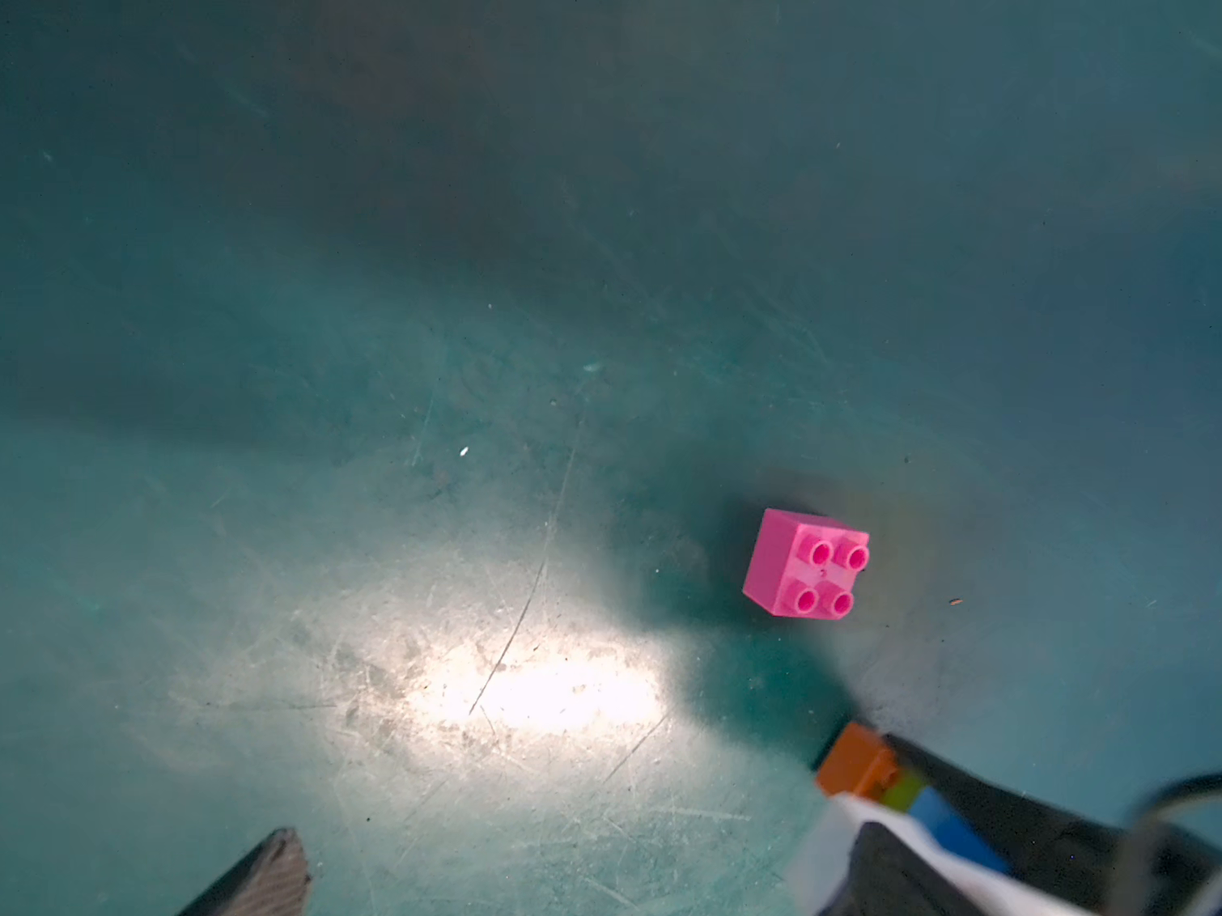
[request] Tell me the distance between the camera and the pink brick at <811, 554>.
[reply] 184 millimeters or so.
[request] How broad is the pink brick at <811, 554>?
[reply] My estimate is 36 millimeters.
